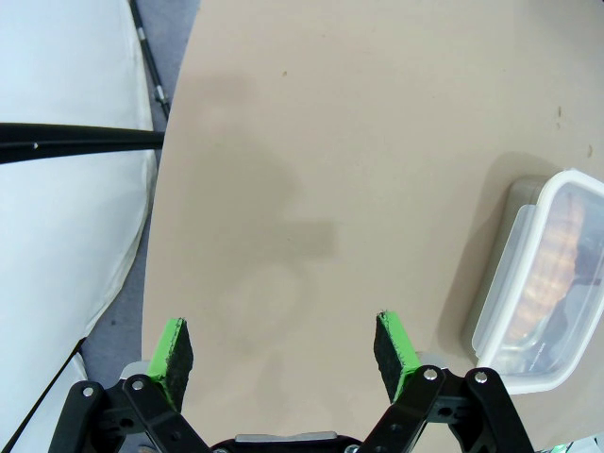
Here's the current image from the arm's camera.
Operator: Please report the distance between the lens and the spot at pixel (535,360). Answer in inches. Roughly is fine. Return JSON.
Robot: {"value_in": 12}
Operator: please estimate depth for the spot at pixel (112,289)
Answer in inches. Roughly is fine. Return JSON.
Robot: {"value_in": 45}
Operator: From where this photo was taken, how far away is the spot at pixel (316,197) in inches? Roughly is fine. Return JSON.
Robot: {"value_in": 10}
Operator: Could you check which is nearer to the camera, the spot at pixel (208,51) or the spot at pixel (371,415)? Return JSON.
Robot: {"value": "spot at pixel (208,51)"}
